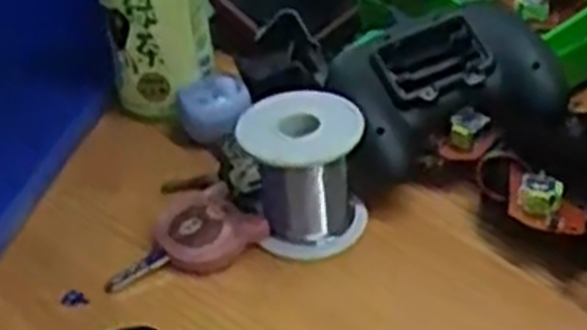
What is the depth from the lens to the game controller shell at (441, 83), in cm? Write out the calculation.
Edges: (351, 163), (565, 75)
Physical size across the view ≈ 12.6 cm
Size in the image = √((565 − 351)² + (163 − 75)²) = 231 px
Focal length ≈ 1000 px
Distance from the camera = focal length × physical size / size in the image = 1000 × 12.6 / 231 = 54.5 cm
